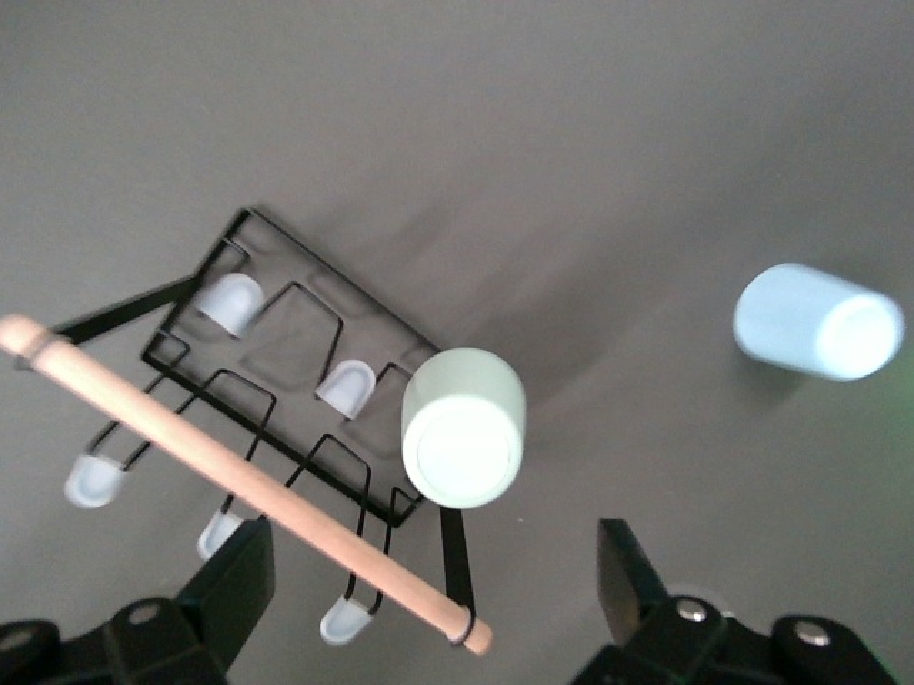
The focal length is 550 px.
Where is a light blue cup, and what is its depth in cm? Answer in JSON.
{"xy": [821, 321], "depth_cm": 35.0}
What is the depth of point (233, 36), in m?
0.34
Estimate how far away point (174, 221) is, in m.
0.37
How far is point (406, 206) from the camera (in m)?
0.38
